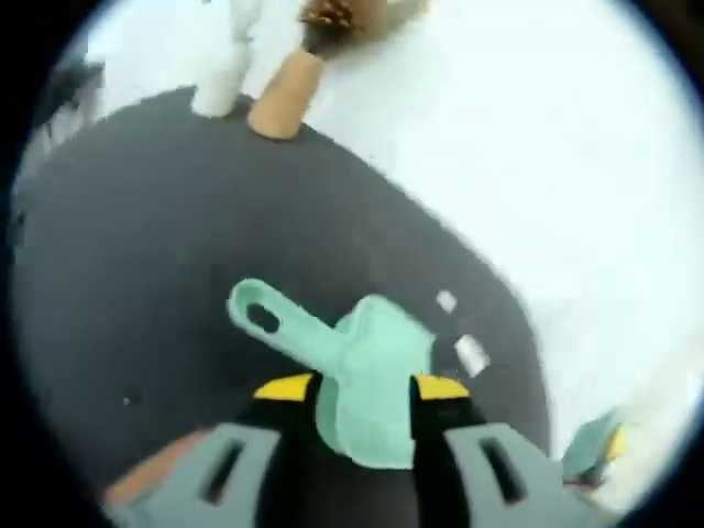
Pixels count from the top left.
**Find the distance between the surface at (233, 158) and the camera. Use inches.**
Approximately 8.7 in

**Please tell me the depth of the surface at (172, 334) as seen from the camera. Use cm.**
Approximately 10.2 cm

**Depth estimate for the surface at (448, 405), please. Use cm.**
Approximately 7.7 cm

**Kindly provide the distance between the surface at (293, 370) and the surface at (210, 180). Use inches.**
Approximately 7.6 in

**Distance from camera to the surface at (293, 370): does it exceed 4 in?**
Yes

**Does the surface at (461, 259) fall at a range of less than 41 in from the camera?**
Yes

